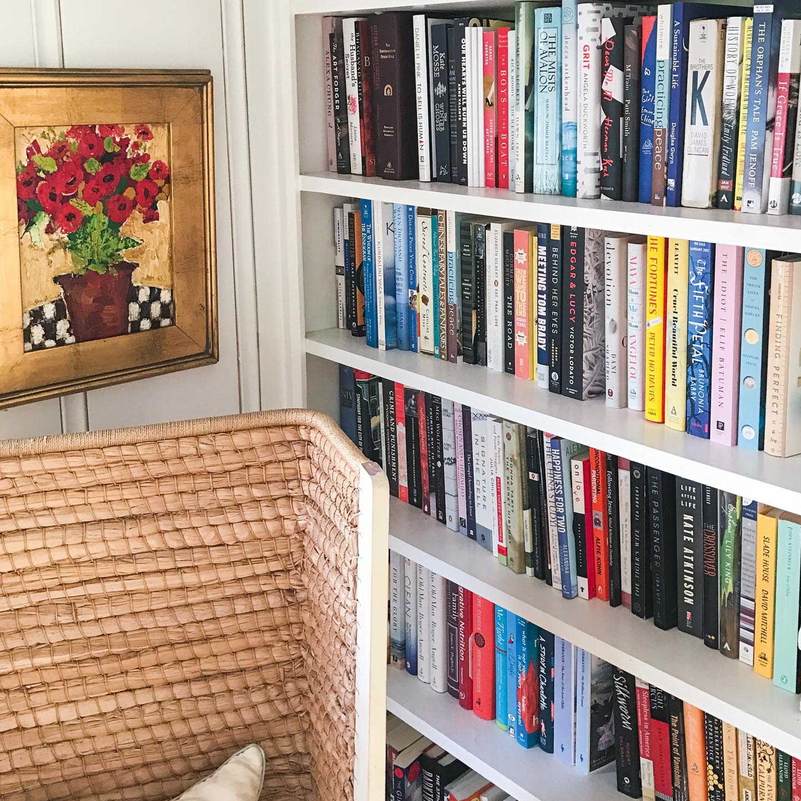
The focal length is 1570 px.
Q1. Camera distance of the surface at [26, 240], in m?
A1. 1.87

Q2. Is the book with yellow spine @ [743, 113] less than 3 meters from the camera? Answer yes or no.
A2. yes

Q3. How far does the surface at [602, 539] lie from the point of view of this shot, in m?
A3. 1.85

Q4. Give an estimate of the distance between the book with yellow spine @ [743, 113] and the surface at [674, 568]. Report lengths in m.
A4. 0.52

Q5. How far from the camera would you say the surface at [710, 154] is, in m?
A5. 1.68

Q6. I need the actual distance from the surface at [26, 240] to the surface at [602, 539], not the on-screen one. Report lengths in m.
A6. 0.77

Q7. Estimate depth: the surface at [674, 568]. Report lengths in m.
A7. 1.78

